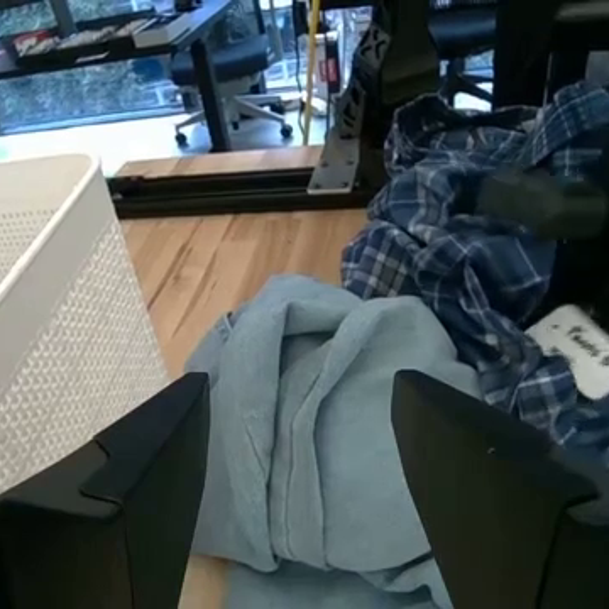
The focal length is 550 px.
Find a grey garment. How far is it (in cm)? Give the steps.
Position in the image: (303, 354)
Endpoints: (305, 564), (345, 291)
Span in pixels = √((345 - 305)² + (564 - 291)²) = 276 px
Real span ≈ 14.9 cm
Distance = focal length × real span / span in pixels = 550 × 14.9 / 276 = 29.7 cm
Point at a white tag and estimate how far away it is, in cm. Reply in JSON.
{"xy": [567, 332], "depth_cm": 29.0}
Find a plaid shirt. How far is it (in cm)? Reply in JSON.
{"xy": [462, 259], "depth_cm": 31.0}
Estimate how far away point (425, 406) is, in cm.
8.9
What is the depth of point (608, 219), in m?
0.267
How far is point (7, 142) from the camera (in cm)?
342.7
